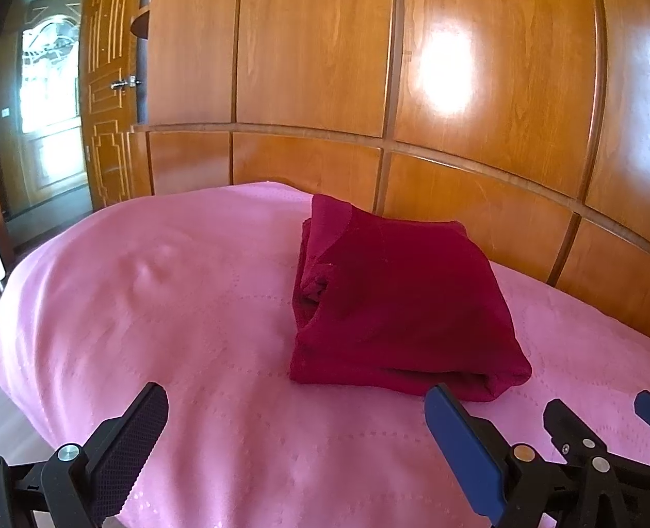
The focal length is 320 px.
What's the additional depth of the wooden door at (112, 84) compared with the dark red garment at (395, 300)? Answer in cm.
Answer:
~104.8 centimetres.
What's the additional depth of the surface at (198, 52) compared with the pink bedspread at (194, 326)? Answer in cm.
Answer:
~43.2 centimetres.
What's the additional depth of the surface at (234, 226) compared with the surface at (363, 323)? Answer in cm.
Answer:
~26.2 centimetres.
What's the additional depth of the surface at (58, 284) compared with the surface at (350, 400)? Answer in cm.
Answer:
~6.8 centimetres.
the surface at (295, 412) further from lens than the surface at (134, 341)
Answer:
No.
